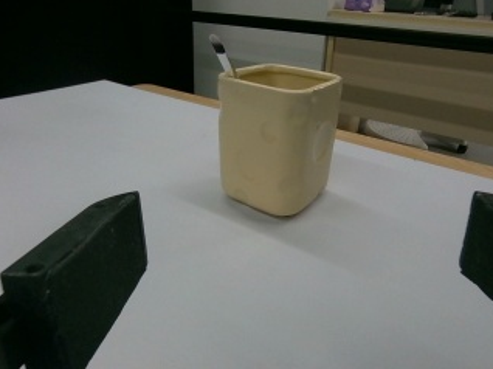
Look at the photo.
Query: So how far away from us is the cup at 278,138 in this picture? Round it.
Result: Estimated at 24 cm.
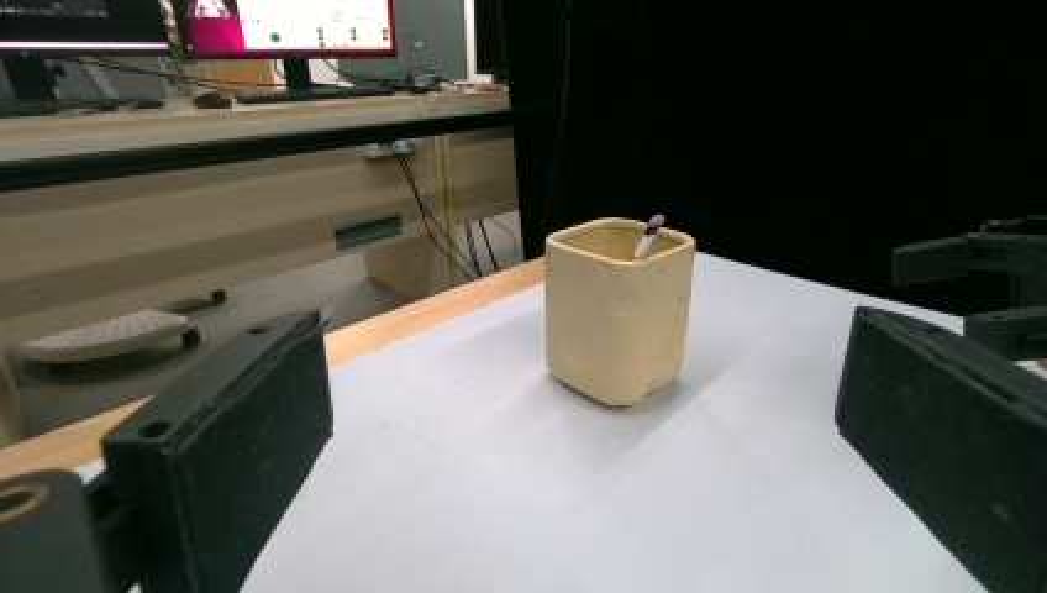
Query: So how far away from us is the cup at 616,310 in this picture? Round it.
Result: Estimated at 33 cm.
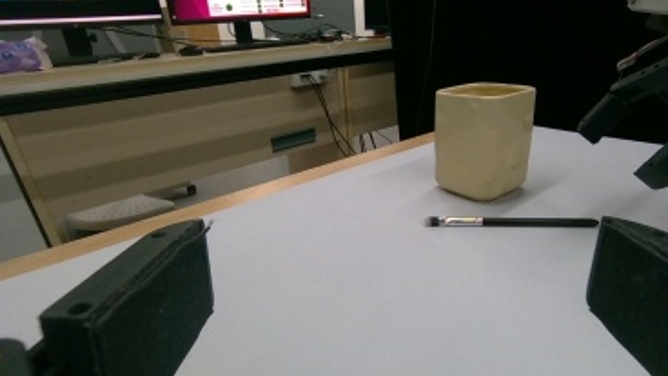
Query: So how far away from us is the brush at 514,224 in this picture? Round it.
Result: Estimated at 37 cm.
